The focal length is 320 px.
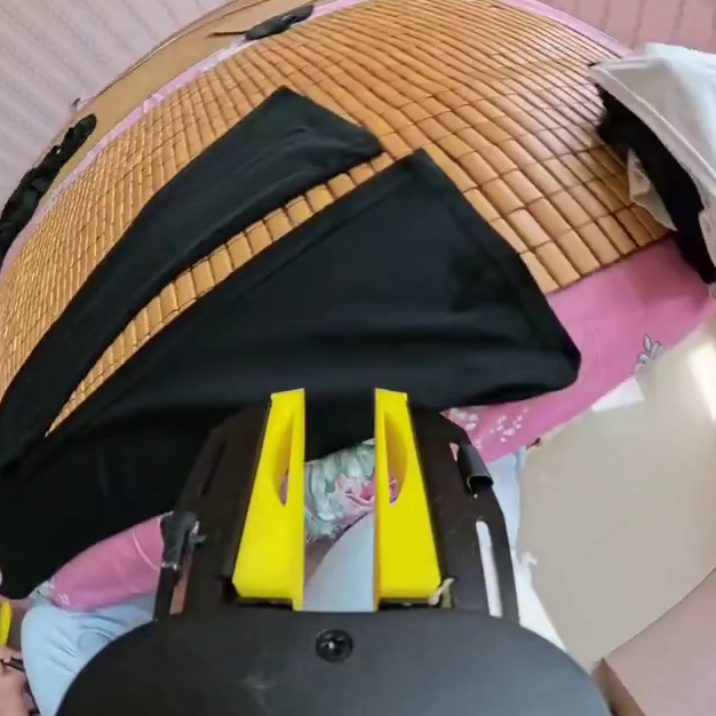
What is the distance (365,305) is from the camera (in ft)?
0.737

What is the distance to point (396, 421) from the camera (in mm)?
96

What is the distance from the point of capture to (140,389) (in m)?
0.254

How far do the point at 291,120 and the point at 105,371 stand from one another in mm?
349

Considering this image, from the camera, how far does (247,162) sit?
0.304m

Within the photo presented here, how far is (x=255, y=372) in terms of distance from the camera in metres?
0.231

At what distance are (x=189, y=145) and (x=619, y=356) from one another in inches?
21.39

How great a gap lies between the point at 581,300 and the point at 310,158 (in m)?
0.261

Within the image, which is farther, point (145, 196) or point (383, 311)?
point (145, 196)

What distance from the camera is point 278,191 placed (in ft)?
0.889

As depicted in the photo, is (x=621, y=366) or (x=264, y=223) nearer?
(x=621, y=366)

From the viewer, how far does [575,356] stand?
0.186 metres

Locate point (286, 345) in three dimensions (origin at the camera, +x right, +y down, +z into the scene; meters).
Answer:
(-0.052, -0.009, 0.231)

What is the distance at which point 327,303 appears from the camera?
23.1 cm

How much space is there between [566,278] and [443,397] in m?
0.123

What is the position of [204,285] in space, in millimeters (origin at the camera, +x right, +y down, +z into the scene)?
(-139, -68, 268)

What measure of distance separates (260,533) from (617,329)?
24.5 cm

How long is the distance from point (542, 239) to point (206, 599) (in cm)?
26.6

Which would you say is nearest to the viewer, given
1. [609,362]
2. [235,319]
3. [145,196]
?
[609,362]

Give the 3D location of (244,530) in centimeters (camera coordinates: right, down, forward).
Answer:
(-2.5, 3.8, 6.2)

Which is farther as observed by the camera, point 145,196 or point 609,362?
point 145,196

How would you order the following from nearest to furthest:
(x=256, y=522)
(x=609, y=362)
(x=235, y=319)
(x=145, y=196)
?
(x=256, y=522) < (x=609, y=362) < (x=235, y=319) < (x=145, y=196)

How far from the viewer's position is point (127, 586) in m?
0.230
